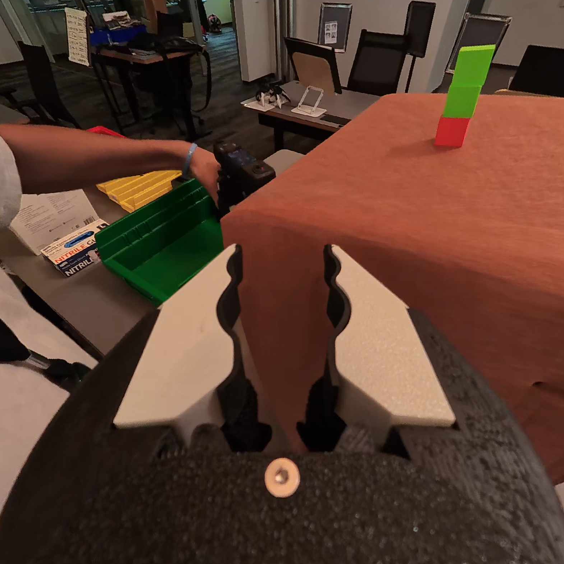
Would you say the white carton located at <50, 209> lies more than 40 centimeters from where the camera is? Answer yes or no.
Yes
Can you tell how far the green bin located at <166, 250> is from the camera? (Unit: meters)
0.615 meters
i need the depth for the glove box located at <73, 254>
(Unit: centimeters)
93.3 centimeters
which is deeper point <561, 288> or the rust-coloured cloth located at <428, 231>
The rust-coloured cloth located at <428, 231>
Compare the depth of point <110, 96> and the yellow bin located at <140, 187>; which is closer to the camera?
The yellow bin located at <140, 187>
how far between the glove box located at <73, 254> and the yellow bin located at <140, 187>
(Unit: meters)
0.393 meters
